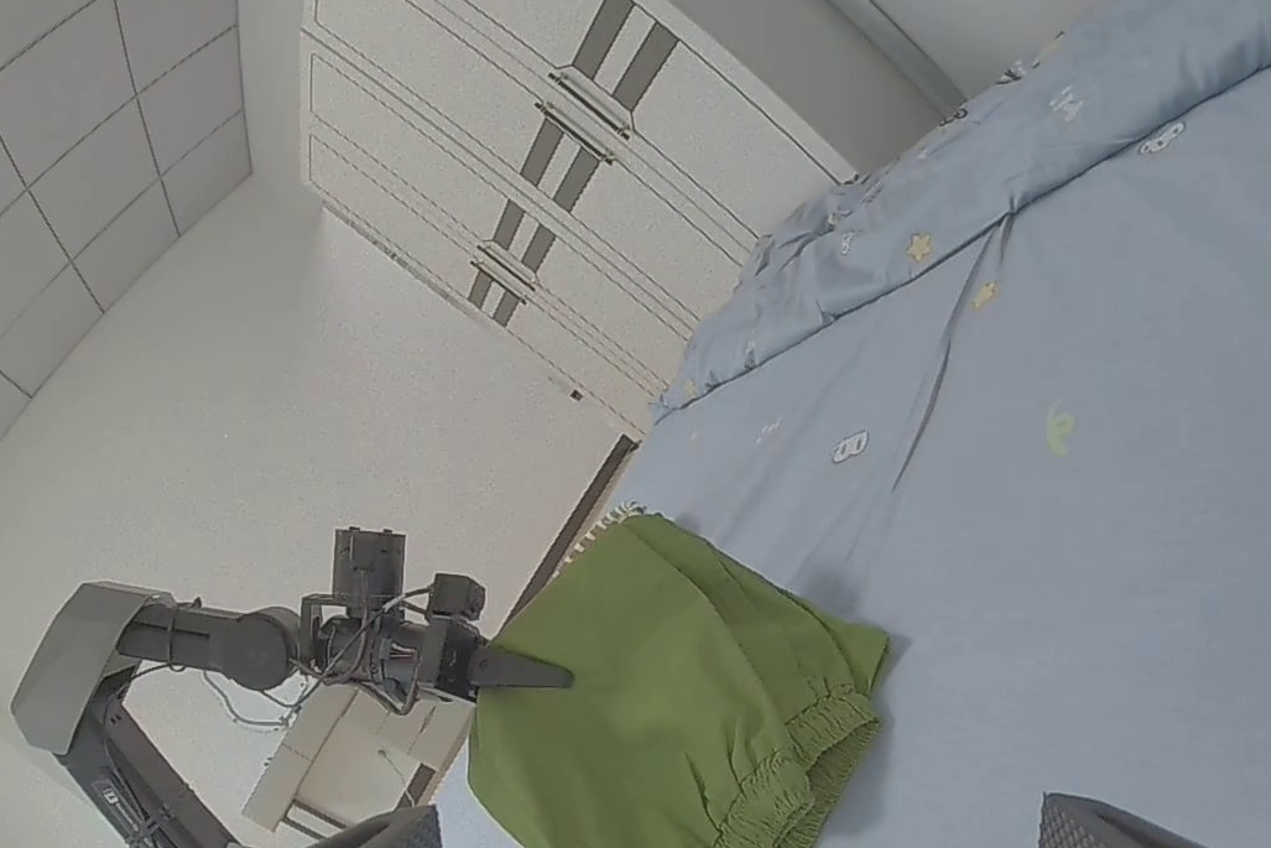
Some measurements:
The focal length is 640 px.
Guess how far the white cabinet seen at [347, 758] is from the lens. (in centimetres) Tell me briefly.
Close to 272.1 cm.
